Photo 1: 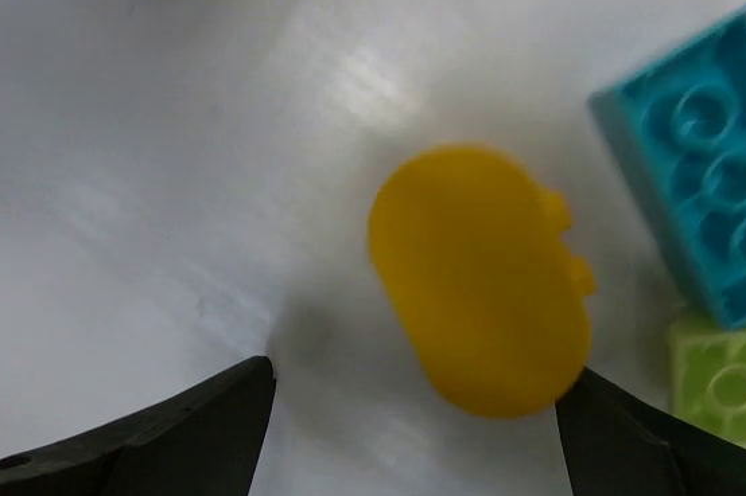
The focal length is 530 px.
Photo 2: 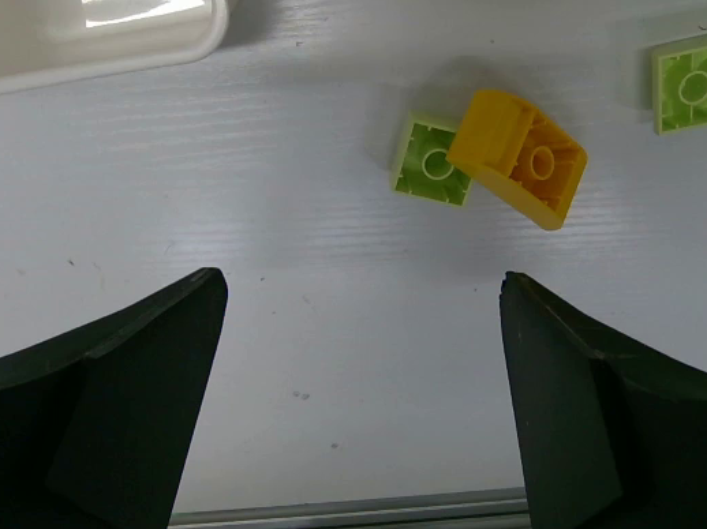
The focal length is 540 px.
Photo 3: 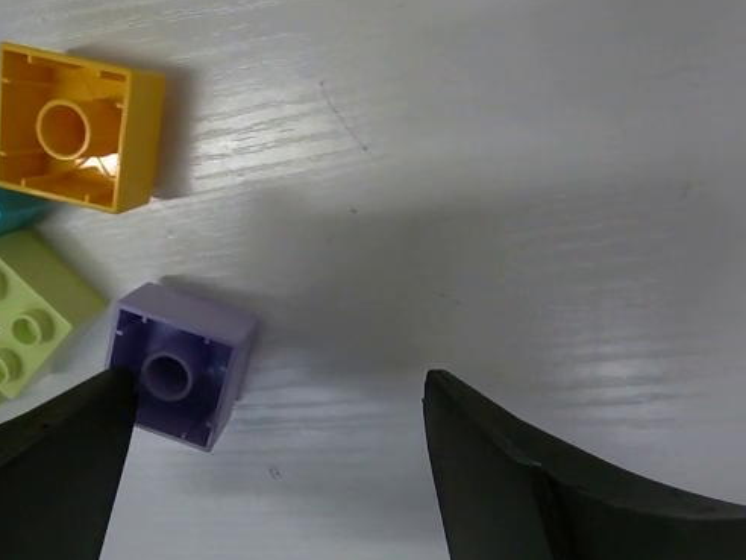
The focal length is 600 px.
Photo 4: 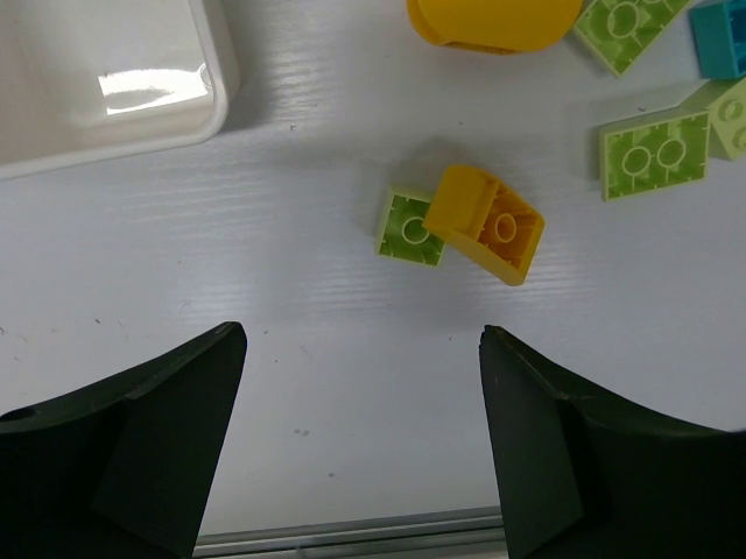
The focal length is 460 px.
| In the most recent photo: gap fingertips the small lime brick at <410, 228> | 3 inches |
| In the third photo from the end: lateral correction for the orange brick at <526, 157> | Right |
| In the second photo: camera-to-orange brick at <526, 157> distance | 8 inches |
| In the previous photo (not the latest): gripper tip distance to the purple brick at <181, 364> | 1 inch |
